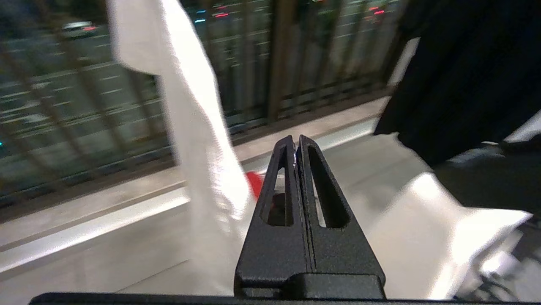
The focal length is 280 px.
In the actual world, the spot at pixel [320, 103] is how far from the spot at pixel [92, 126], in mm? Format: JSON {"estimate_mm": 1000}
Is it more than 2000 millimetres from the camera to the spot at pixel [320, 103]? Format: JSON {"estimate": false}
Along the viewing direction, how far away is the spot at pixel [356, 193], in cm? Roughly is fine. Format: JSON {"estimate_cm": 148}
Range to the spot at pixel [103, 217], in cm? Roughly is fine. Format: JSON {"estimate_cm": 115}
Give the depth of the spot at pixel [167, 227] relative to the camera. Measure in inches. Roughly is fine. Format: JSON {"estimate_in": 53}
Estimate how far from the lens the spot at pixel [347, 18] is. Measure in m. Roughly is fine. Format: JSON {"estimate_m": 1.12}
